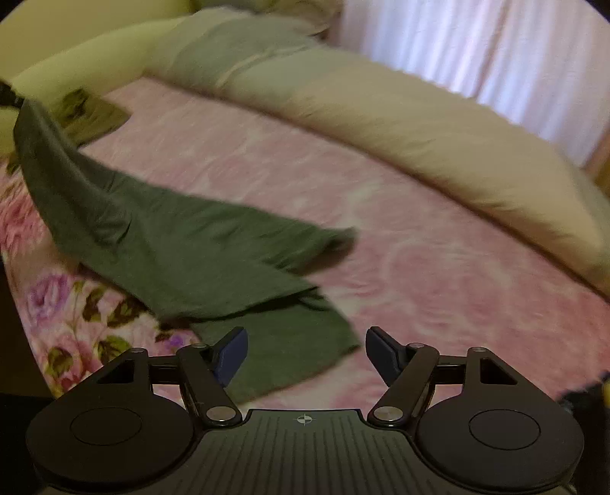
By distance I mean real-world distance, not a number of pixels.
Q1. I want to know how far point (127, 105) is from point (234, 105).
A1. 41.5 centimetres.

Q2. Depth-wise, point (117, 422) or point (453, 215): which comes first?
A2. Point (117, 422).

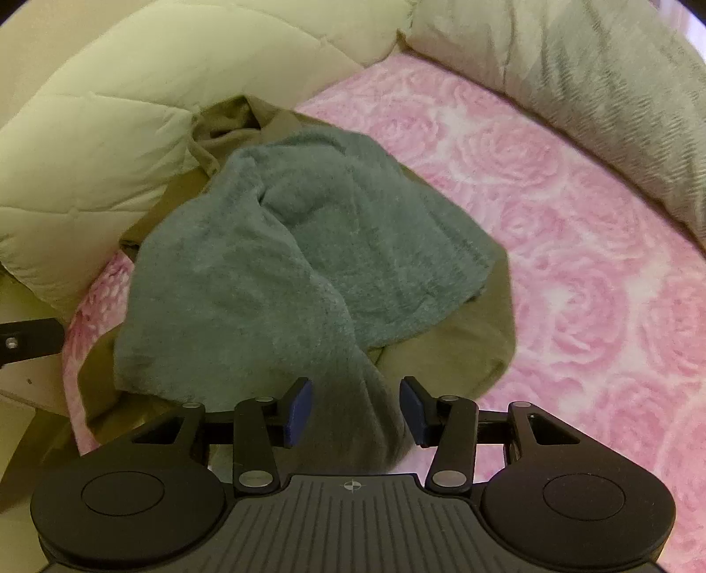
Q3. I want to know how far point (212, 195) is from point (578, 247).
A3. 35.3 centimetres.

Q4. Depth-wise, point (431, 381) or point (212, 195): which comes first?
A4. Point (431, 381).

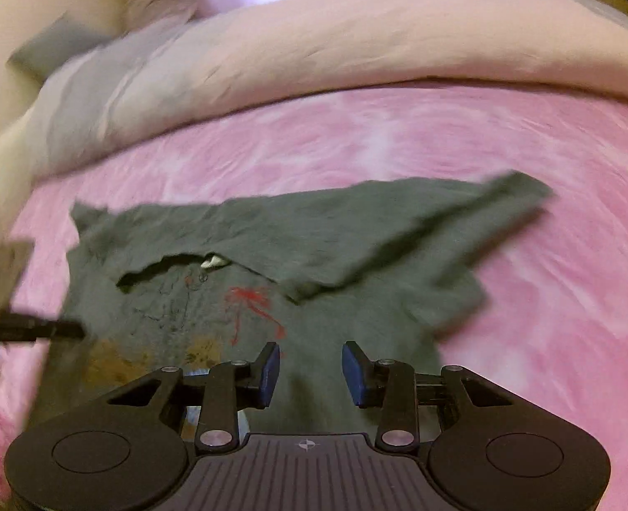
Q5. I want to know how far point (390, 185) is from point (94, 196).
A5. 53.6 centimetres.

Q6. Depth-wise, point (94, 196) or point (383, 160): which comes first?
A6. Point (383, 160).

